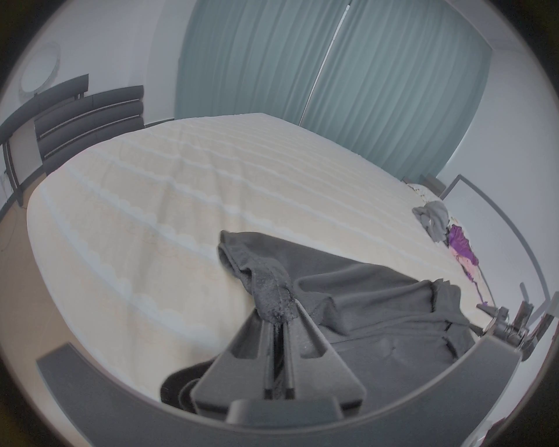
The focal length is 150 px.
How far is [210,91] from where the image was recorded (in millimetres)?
1225

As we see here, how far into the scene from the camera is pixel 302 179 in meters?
0.35

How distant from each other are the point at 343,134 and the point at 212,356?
5.539 ft

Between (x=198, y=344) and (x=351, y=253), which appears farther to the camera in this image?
(x=351, y=253)

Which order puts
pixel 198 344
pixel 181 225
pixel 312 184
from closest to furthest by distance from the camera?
pixel 198 344, pixel 181 225, pixel 312 184

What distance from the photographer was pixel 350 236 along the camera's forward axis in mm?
254

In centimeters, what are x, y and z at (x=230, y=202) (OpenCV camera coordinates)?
(-7.0, -3.1, 21.2)

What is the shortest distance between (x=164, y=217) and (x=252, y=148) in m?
0.32

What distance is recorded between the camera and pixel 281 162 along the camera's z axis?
37.5cm

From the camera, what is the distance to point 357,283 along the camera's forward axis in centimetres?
17.4

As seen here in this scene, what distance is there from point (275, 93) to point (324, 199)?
1475mm

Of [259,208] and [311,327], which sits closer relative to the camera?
[311,327]

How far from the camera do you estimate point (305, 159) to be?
0.46 metres

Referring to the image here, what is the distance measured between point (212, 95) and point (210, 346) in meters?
2.02

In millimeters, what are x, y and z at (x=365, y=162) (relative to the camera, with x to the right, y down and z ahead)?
(601, -426, 921)

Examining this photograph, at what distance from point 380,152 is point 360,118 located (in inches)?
15.85

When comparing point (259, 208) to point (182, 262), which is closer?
point (182, 262)

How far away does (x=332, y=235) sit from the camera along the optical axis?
9.44 inches

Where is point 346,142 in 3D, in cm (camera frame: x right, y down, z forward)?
(67.9, -81.3, 132.3)

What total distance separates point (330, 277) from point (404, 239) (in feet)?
1.06

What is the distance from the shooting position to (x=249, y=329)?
0.06m

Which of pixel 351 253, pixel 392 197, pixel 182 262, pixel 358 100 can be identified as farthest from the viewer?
pixel 358 100

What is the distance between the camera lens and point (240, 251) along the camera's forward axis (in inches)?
5.78
